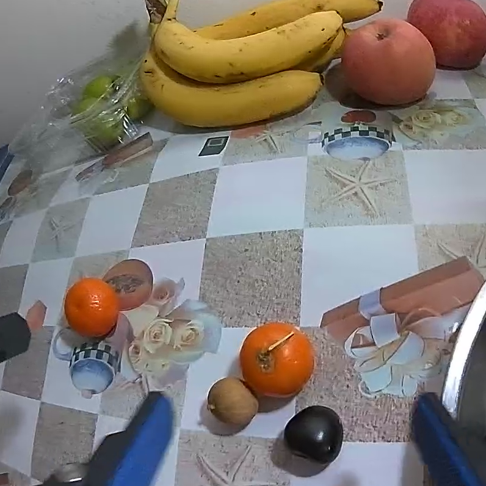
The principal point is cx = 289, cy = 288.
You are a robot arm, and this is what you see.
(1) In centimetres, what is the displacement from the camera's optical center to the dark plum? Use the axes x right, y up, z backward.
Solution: (1.1, -6.2, -16.1)
